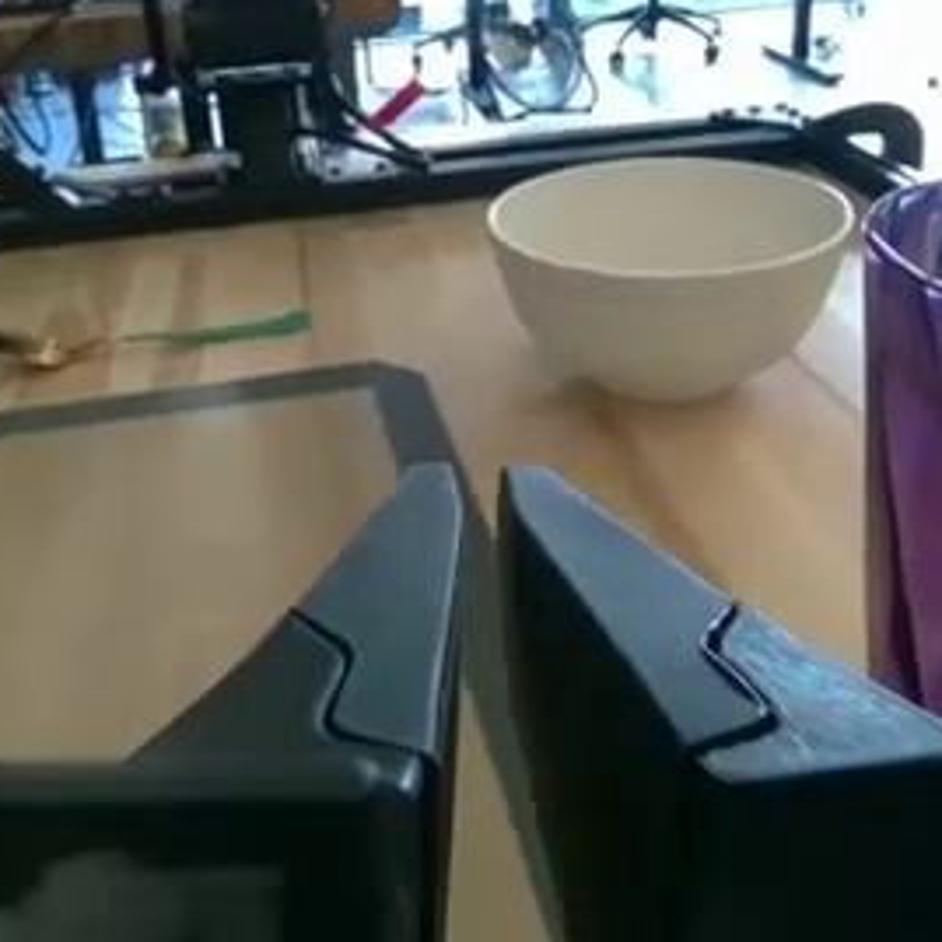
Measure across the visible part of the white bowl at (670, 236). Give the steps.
True size ≈ 13.0 cm
Edge pixels: (502, 280), (831, 280)
Apparent size = 831 - 502 = 329 px
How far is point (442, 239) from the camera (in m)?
0.686
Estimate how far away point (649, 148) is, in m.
0.772
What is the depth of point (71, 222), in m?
0.726
